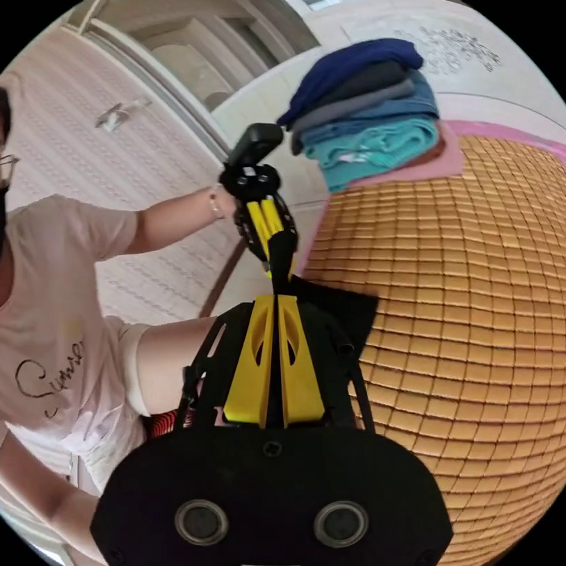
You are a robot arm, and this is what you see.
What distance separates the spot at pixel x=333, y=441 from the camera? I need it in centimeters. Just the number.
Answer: 4.3
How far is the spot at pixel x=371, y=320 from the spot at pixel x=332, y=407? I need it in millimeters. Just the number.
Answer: 297
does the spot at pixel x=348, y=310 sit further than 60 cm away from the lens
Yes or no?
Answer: no
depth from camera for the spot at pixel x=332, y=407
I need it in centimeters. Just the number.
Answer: 5.8
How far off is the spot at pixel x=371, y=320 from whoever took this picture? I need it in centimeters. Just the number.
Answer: 31.9
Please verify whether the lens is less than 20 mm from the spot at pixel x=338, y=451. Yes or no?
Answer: no
